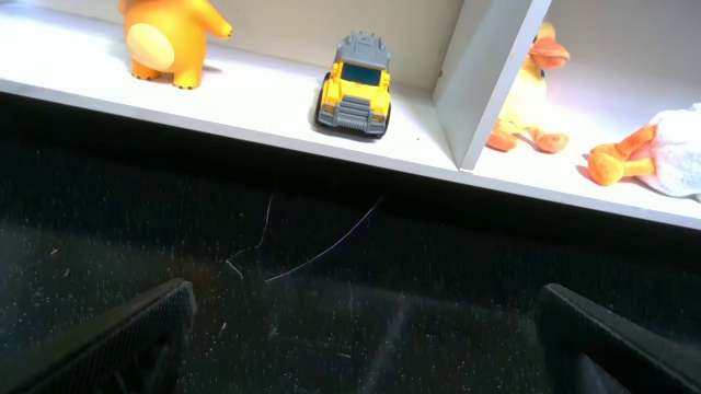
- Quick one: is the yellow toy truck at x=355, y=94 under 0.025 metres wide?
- No
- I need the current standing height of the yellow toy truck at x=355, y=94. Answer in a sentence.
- It's 0.071 metres tall.
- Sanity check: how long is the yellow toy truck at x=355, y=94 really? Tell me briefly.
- Roughly 0.081 metres.
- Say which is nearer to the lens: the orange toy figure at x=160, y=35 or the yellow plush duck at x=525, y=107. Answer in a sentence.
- The orange toy figure is nearer.
